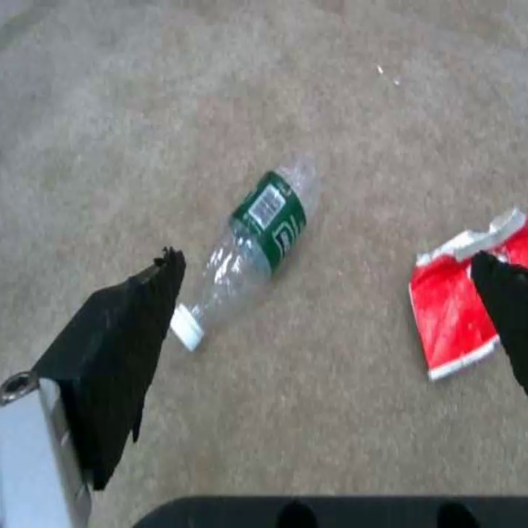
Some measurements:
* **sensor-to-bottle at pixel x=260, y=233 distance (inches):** 12.8
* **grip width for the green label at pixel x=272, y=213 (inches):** 2.0
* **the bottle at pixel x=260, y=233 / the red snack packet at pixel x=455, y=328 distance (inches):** 7.4
